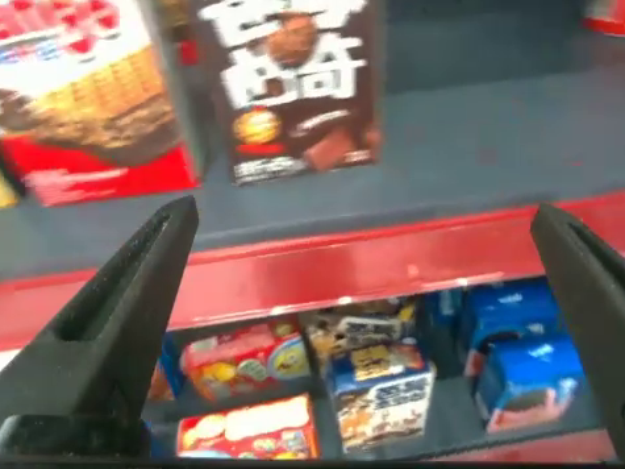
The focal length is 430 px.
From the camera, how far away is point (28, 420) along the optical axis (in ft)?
0.213

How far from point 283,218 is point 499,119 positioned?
6.83 inches

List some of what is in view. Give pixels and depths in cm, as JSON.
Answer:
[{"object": "red wafer box", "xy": [67, 103], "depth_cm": 23.0}, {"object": "brown cookie box", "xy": [291, 77], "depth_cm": 22.4}]

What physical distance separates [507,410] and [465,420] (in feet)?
0.205

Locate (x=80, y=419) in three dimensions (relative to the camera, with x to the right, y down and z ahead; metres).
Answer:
(-0.036, 0.029, 0.068)

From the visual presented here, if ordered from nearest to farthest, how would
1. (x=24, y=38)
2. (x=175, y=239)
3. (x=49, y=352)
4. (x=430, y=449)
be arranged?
(x=49, y=352) < (x=175, y=239) < (x=24, y=38) < (x=430, y=449)

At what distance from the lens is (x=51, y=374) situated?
73 millimetres

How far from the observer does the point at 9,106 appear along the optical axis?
231mm

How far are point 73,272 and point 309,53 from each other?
6.57 inches

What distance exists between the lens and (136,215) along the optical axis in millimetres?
262

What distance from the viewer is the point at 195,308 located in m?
0.239

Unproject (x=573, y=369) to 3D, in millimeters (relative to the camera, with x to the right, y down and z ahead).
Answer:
(274, 142, 440)

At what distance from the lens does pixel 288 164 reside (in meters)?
0.262

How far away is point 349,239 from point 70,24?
0.547 feet

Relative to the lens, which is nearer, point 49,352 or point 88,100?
point 49,352

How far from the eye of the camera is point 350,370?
1.428ft

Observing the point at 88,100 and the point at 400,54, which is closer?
the point at 88,100

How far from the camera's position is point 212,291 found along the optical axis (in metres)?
0.235
